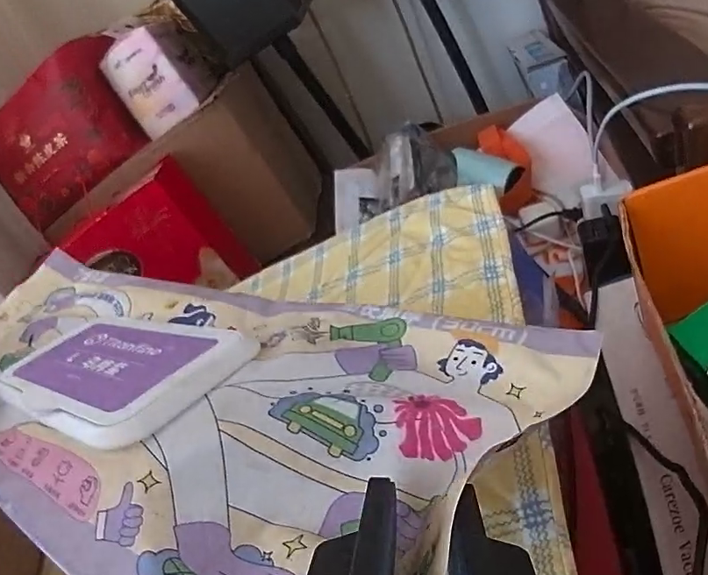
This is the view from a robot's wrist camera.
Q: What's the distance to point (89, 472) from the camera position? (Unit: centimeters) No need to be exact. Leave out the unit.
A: 15
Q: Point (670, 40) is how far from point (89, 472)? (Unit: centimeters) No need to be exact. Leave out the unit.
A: 58
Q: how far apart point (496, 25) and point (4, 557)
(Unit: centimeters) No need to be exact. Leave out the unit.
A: 109
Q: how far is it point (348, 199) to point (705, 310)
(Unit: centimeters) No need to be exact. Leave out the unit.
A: 55
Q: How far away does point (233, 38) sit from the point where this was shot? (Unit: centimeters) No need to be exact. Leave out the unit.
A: 75
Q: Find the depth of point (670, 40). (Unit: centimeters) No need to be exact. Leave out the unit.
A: 43
